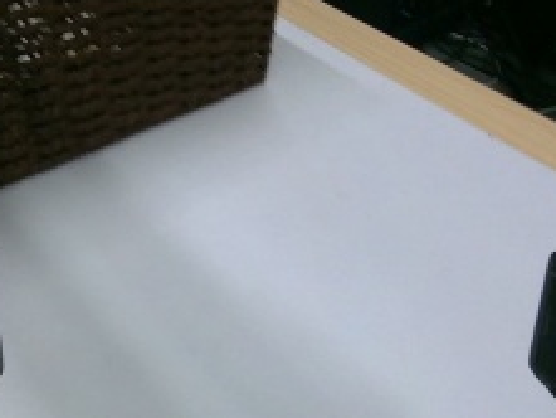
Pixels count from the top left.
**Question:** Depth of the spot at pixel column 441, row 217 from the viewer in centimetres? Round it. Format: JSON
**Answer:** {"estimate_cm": 35}

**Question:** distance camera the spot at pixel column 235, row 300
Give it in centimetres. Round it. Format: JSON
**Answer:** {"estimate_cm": 29}

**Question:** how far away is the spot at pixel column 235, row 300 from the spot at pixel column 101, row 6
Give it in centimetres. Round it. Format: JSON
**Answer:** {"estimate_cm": 18}

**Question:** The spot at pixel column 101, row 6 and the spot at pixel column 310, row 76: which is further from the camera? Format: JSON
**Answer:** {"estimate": "spot at pixel column 310, row 76"}

